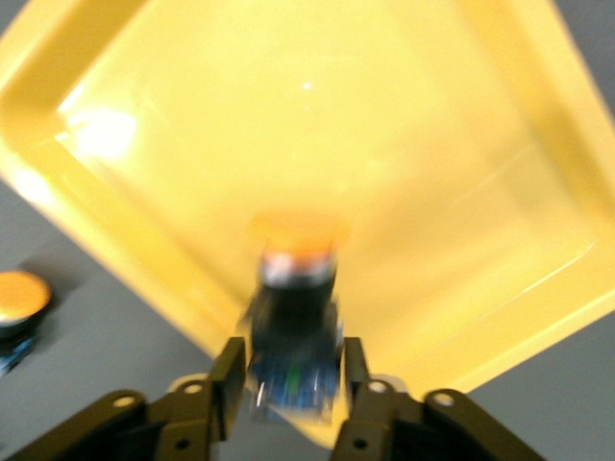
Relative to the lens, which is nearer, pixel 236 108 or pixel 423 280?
pixel 236 108

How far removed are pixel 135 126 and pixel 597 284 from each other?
29.9cm

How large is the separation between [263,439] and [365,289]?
16.9 centimetres

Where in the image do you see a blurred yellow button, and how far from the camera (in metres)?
[294,307], 0.159 metres

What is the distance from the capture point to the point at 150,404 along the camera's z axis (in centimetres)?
11.6

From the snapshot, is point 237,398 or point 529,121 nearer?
point 237,398

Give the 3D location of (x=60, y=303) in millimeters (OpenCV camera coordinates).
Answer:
(-182, 52, 269)

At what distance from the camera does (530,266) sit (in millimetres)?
253

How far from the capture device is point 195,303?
0.770 feet

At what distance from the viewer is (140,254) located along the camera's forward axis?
0.737ft

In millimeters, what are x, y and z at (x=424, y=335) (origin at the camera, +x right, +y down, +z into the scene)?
(84, 76, 272)

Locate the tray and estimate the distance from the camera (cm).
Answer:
(404, 145), 22.4 cm

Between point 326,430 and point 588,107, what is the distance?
0.841 ft

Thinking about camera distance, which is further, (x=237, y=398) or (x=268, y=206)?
(x=268, y=206)

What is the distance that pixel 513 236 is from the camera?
9.65 inches

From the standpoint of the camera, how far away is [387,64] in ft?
0.681

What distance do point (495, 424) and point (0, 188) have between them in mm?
296

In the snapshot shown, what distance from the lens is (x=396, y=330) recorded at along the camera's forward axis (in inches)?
10.71

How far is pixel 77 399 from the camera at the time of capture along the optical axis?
0.301 meters
